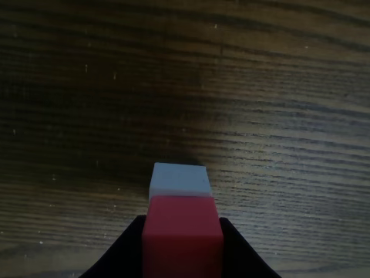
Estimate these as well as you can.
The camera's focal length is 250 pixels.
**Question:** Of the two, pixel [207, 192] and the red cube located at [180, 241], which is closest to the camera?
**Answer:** red cube located at [180, 241]

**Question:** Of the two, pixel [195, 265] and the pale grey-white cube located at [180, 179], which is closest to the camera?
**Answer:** pixel [195, 265]

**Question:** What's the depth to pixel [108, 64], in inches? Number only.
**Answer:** 4.4

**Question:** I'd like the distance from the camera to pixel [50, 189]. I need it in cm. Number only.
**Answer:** 12.7

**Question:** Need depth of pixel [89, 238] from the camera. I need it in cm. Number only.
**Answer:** 13.6

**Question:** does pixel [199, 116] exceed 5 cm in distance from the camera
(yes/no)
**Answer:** Yes.

